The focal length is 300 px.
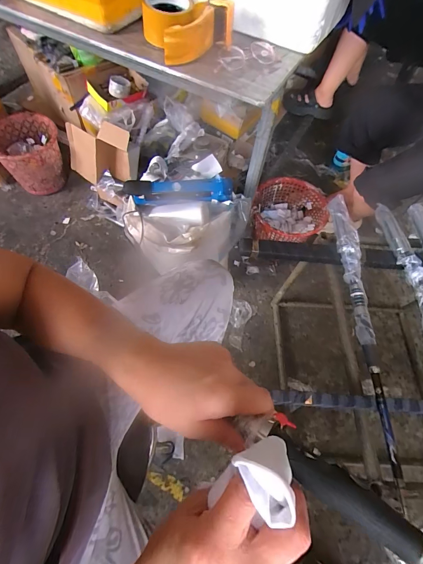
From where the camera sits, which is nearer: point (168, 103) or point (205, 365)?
point (205, 365)

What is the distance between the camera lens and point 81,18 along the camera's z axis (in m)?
0.523

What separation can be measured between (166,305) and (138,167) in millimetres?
927

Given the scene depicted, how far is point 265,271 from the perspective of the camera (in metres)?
1.244

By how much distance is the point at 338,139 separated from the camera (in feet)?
4.954

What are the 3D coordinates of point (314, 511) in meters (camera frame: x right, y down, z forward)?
(0.304, 0.678, 0.921)

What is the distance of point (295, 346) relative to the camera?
1118mm

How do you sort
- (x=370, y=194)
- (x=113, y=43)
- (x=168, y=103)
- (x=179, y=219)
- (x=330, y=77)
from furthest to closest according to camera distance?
(x=330, y=77) > (x=168, y=103) > (x=370, y=194) > (x=179, y=219) > (x=113, y=43)

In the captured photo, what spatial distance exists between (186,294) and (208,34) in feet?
1.467

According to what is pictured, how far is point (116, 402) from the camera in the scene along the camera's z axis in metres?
0.465

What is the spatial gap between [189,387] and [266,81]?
0.513 m

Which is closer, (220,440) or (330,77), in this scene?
(220,440)

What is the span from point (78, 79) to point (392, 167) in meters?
1.171

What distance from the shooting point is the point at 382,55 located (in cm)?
192.3

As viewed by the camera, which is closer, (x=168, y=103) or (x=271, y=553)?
(x=271, y=553)

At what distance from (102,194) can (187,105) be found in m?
0.560

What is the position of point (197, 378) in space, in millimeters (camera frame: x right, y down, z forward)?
(-12, 79, 249)

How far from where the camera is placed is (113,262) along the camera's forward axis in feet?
4.165

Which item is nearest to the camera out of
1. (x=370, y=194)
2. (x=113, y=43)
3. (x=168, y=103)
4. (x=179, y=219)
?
(x=113, y=43)

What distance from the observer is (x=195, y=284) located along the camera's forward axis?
1.737ft

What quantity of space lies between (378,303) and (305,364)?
1.318ft

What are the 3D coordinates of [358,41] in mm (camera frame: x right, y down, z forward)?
(575, -942, 1131)

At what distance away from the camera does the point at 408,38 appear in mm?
1370
